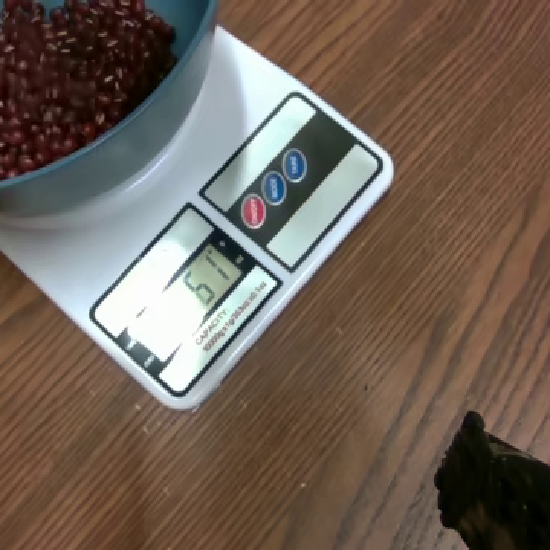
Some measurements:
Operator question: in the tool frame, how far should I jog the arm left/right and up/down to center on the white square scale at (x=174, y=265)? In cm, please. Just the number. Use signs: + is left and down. [1.9, 2.0]
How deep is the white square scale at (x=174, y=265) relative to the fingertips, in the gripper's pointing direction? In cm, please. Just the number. 13.0
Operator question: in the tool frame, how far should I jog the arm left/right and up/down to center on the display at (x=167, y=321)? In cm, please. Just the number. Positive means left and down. [2.2, 4.1]
